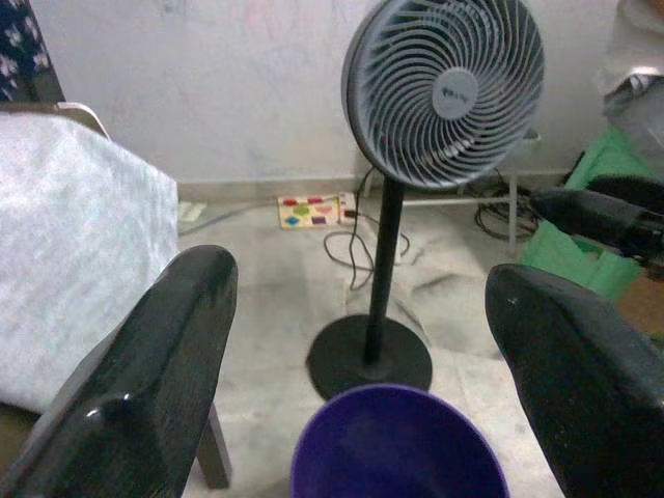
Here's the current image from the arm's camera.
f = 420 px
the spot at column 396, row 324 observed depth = 108 cm
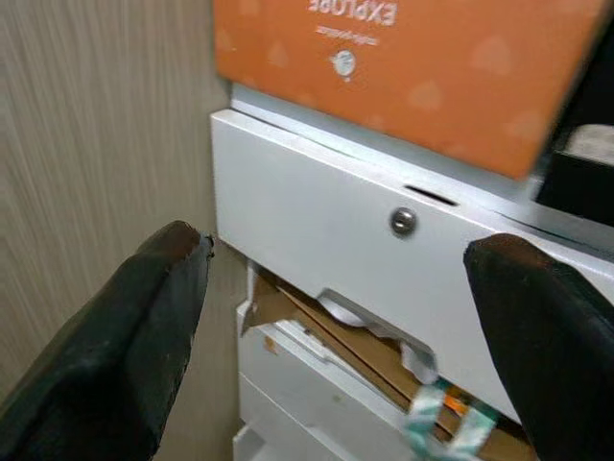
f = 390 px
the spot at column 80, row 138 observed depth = 27 cm
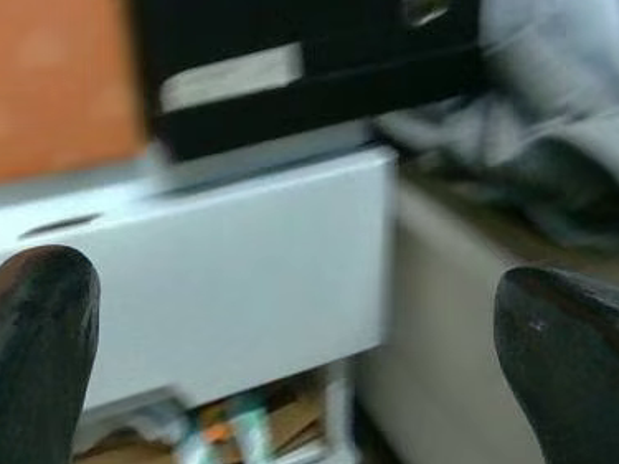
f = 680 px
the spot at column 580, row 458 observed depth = 8 cm
